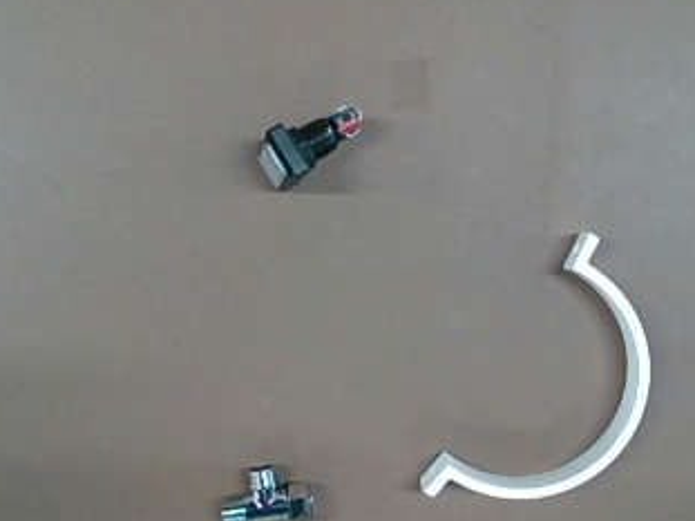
1. How far apart, point to point, are the spot at pixel (48, 278) and the spot at pixel (678, 419)? I need it in millimetres.
about 423 millimetres
2. How far apart, point to point, are the spot at pixel (296, 184) and the spot at pixel (378, 414)? I need it in millimetres.
about 159 millimetres
3. How far apart, point to point, are the spot at pixel (633, 370) and the spot at pixel (363, 95)? I need it in millimetres.
about 247 millimetres
4. how about the spot at pixel (678, 419), is it farther than 370 millimetres from the camera
yep
5. How far off is the spot at pixel (363, 95) from whoever took this picture? I need it in millimetres.
about 561 millimetres
6. What's the depth of the spot at pixel (633, 370) in this frame? I need it in millimetres.
about 558 millimetres
7. Would the spot at pixel (296, 184) be more than 400 millimetres from the camera in this shot?
yep
